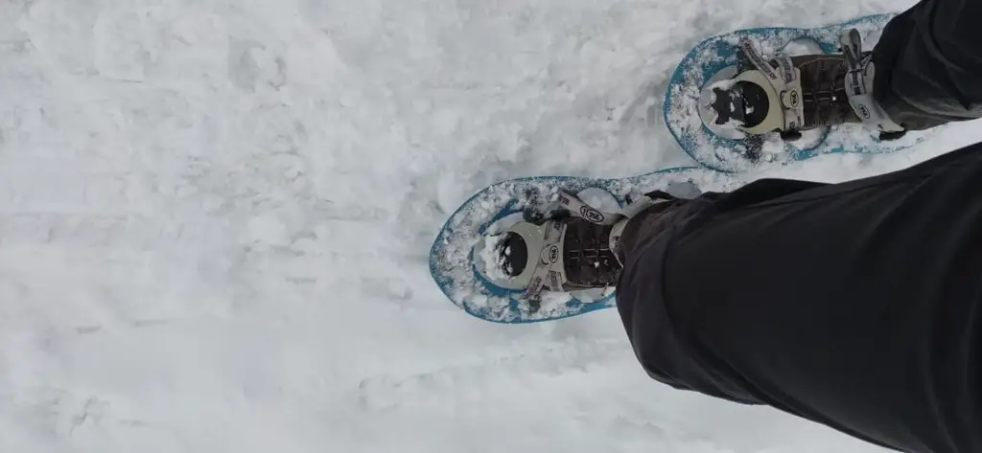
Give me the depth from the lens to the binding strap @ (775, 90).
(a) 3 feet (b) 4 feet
b
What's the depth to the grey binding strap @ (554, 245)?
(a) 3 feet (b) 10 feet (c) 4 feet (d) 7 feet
c
